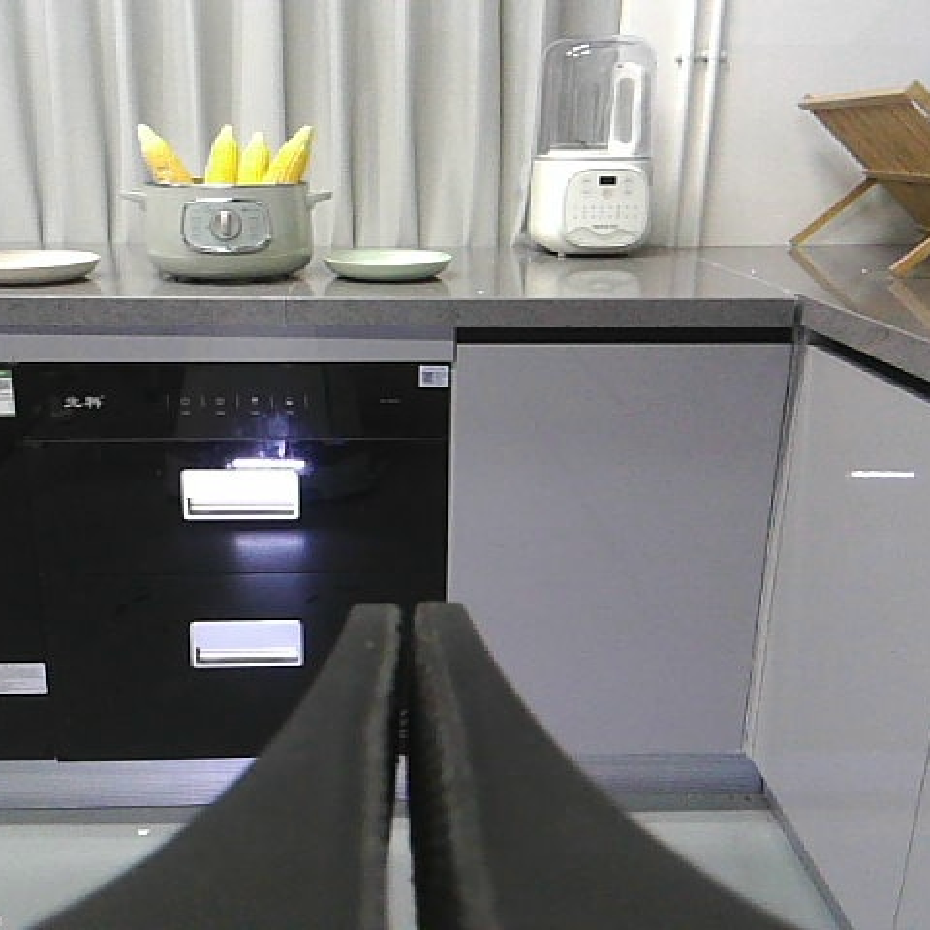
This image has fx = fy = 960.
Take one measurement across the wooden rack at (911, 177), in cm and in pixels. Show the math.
Physical size: about 25.7 cm
Edge pixels: (911, 84), (911, 270)
Size in the image = 270 - 84 = 186 px
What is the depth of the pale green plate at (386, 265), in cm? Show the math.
Physical size: about 17.7 cm
Edge pixels: (326, 265), (448, 265)
Size in the image = 448 - 326 = 122 px
Distance from the camera = focal length * physical size / size in the image = 960 * 17.7 / 122 = 139.3 cm
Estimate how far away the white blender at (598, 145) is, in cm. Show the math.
Physical size: about 21.4 cm
Edge pixels: (536, 144), (650, 146)
Size in the image = sqrt((650 - 536)^2 + (146 - 144)^2) = 114 px
Distance from the camera = focal length * physical size / size in the image = 960 * 21.4 / 114 = 180.2 cm
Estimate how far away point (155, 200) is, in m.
1.34
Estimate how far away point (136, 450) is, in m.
1.32
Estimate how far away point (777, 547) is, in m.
1.36
